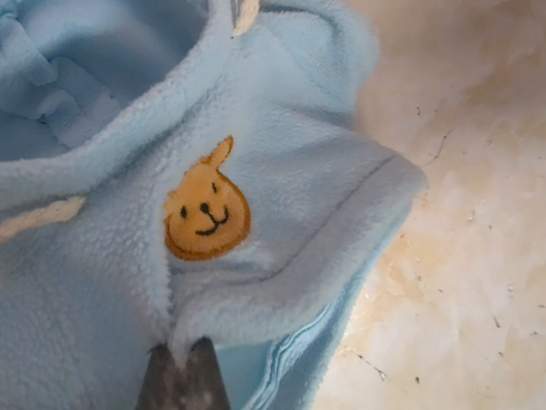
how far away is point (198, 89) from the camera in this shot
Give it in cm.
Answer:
10.7 centimetres.
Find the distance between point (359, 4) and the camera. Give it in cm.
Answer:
18.6 centimetres.
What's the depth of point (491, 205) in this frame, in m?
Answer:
0.229 metres.
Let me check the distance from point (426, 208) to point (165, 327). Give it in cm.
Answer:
15.5 centimetres.
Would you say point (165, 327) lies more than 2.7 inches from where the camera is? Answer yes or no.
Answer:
Yes.
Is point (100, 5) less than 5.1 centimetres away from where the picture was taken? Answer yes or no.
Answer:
No.
